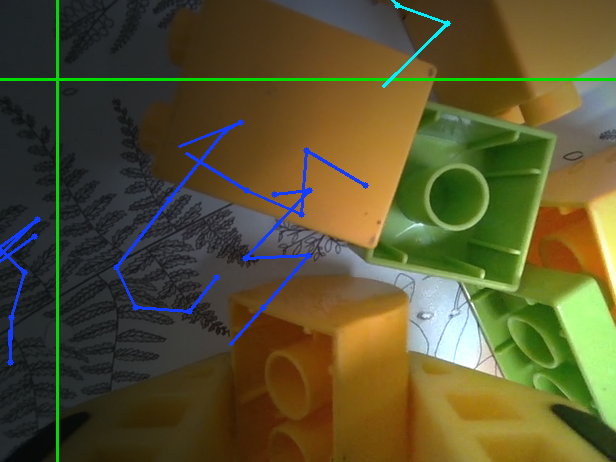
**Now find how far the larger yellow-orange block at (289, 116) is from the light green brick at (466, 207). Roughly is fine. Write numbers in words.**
Four centimetres

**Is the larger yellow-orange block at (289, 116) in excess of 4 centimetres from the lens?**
Yes

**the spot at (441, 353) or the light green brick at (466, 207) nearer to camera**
The light green brick at (466, 207)

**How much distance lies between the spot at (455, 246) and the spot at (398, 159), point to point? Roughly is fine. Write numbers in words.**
Four centimetres

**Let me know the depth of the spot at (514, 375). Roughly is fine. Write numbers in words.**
Ten centimetres

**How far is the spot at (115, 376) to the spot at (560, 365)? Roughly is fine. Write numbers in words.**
Eleven centimetres

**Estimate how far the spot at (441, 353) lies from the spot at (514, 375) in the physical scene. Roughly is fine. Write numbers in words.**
Two centimetres

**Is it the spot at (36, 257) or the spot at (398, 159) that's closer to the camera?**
The spot at (398, 159)

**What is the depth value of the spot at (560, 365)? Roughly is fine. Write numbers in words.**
Eight centimetres

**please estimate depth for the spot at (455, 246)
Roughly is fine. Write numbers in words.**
Nine centimetres

